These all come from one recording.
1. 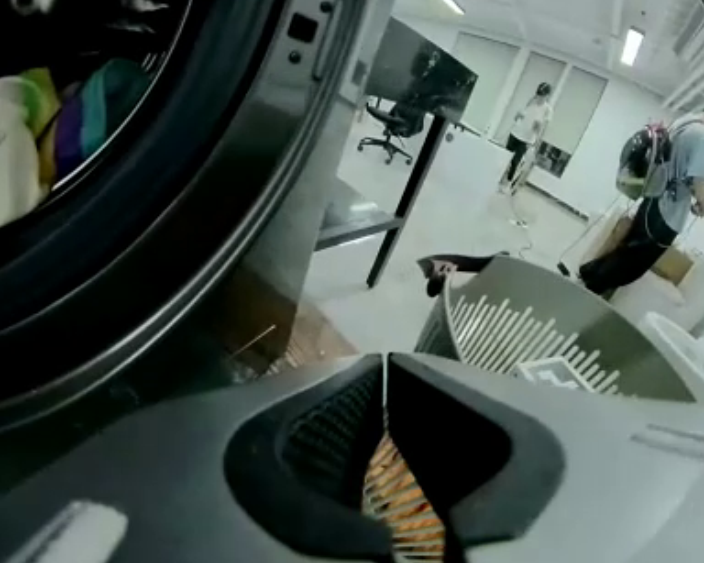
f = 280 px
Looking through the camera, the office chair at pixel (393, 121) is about 251 cm away.
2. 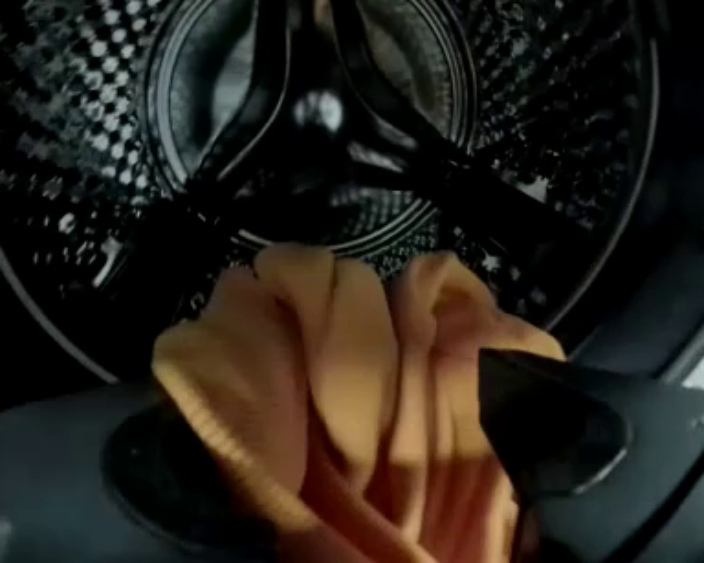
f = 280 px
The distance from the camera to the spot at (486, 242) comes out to 34 cm.
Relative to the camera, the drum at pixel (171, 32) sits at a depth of 25 cm.
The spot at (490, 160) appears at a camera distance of 36 cm.
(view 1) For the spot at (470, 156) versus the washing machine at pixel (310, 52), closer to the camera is the washing machine at pixel (310, 52).
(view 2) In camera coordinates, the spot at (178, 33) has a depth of 25 cm.
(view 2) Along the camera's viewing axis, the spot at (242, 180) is 42 cm out.
